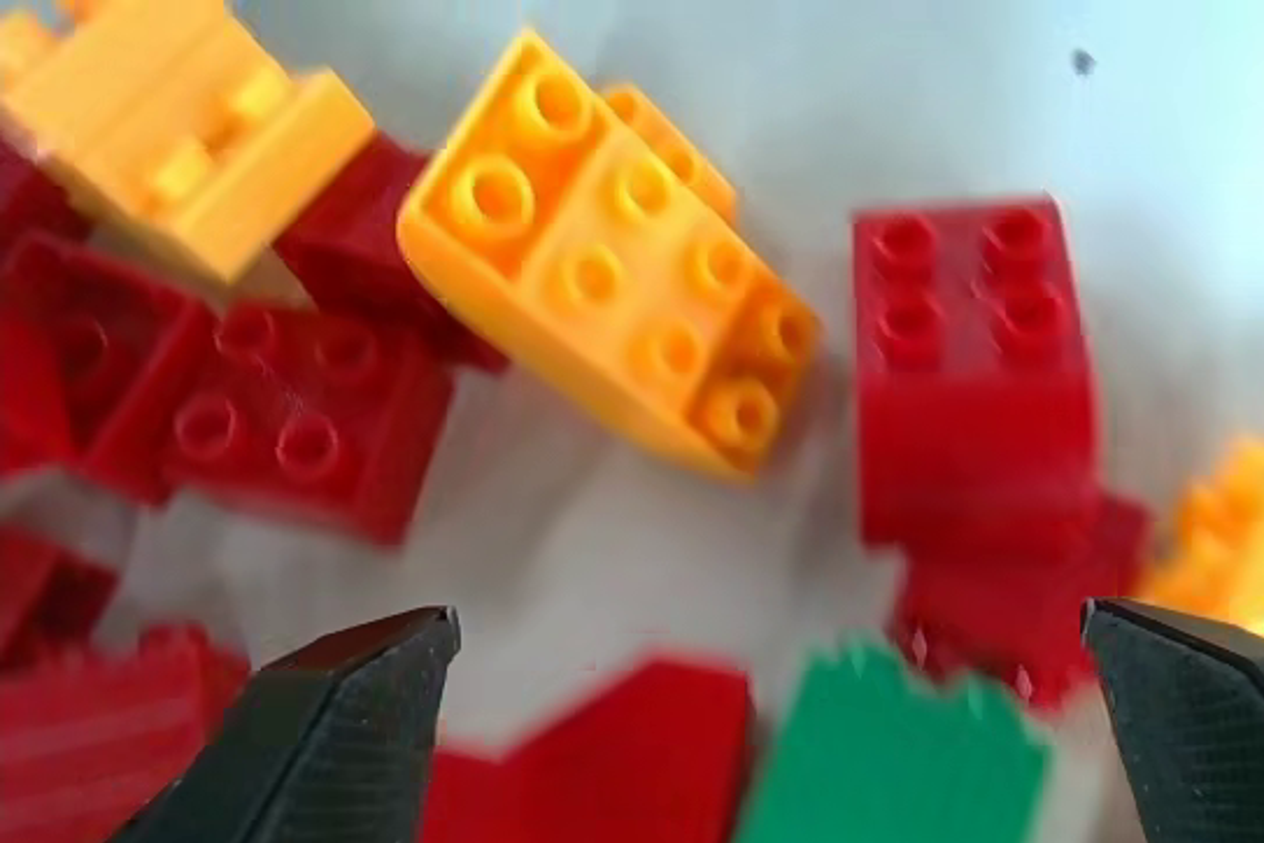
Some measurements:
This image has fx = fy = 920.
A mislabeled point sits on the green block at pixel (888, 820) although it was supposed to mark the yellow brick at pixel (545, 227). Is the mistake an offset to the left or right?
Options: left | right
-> right
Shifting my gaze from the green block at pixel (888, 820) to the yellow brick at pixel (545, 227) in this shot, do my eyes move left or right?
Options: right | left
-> left
